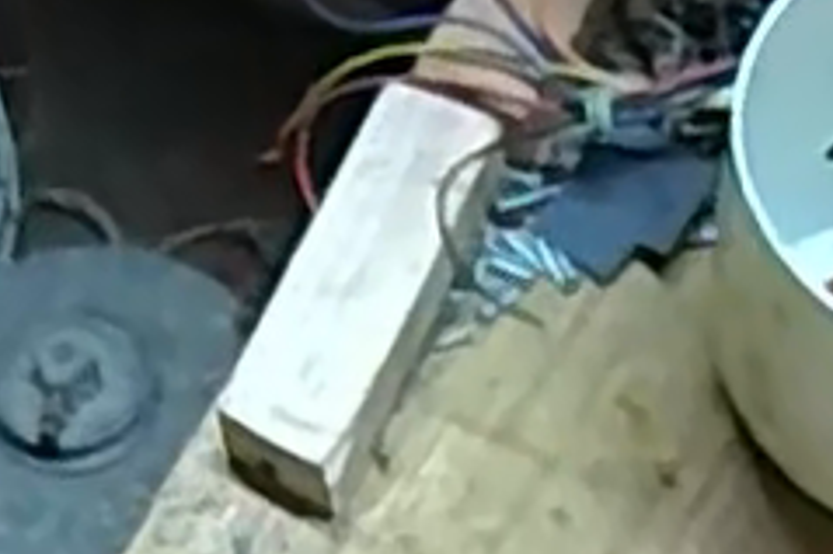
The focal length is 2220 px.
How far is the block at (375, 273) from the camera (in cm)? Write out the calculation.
Edge pixels: (459, 102), (263, 493)
Actual size ~ 13.1 cm
Apparent size = sqrt((459 - 263)**2 + (493 - 102)**2) = 437 px
Distance from the camera = focal length * actual size / apparent size = 2220 * 13.1 / 437 = 66.5 cm
